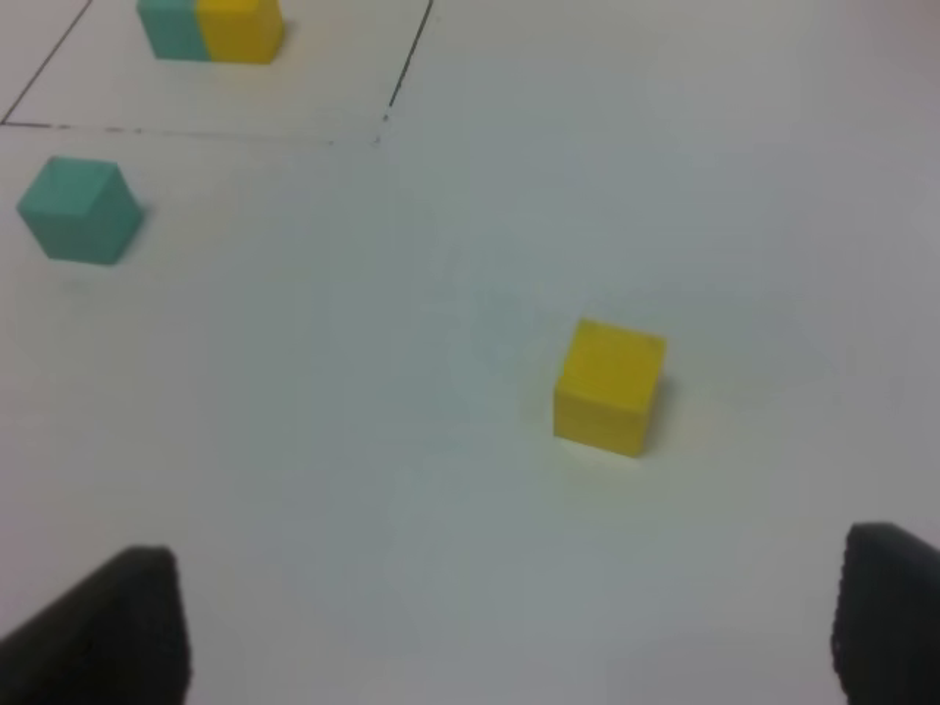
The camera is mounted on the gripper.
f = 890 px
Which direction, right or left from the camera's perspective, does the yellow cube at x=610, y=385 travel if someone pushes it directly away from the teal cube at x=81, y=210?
right

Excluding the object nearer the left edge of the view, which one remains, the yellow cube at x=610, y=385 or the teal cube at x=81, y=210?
the yellow cube

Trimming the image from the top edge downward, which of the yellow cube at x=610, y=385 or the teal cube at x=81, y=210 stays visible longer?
the yellow cube

